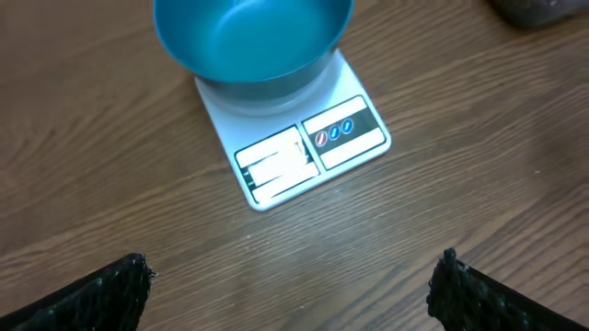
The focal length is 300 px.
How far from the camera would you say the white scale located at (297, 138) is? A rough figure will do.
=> about 29 centimetres
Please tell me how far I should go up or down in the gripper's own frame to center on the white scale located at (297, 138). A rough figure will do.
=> 3 centimetres down
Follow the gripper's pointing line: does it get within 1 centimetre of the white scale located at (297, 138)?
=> nope
